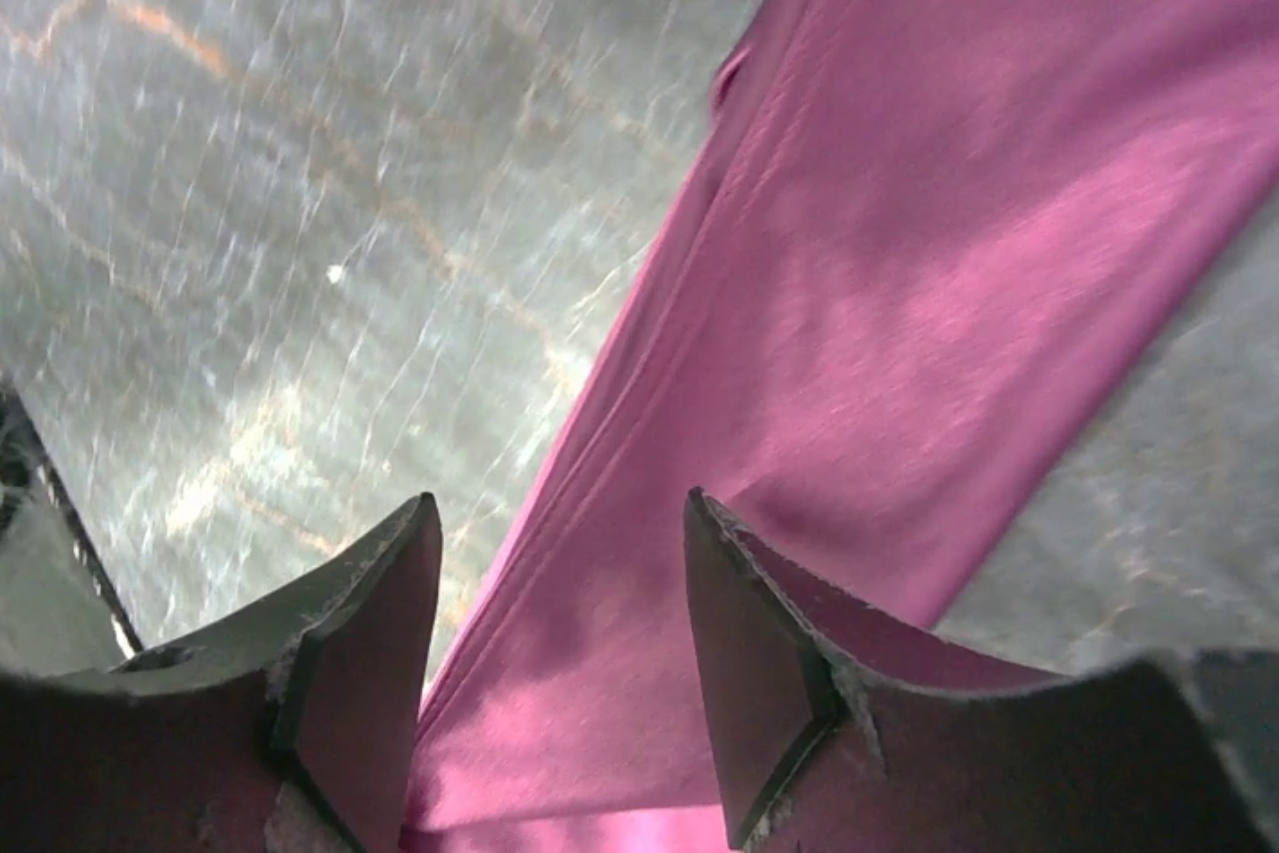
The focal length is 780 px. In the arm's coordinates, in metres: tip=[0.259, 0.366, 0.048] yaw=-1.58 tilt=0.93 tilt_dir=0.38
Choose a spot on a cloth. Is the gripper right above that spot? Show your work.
Cloth: pixel (994, 157)
Where the gripper would land: (603, 498)
Offset right in the image ≈ 0.072 m
Offset up in the image ≈ 0.066 m
Image right, in the arm's axes = (cos(yaw), sin(yaw)) = (cos(-1.58), sin(-1.58)) = (-0.009, -1.000)
Image up, in the arm's axes = (-sin(yaw), cos(yaw)) = (1.000, -0.009)
Move = offset right * image right + offset up * image up = 0.072 * (-0.009, -1.000) + 0.066 * (1.000, -0.009) = (0.065, -0.073) m
Target = tip + move = (0.259, 0.366) + (0.065, -0.073) = (0.324, 0.293) m
Length of the move = sqrt(0.065^2 + (-0.073)^2) = 0.098 m
Lined up (within 0.02 m)? 0.098 >= 0.02, so no
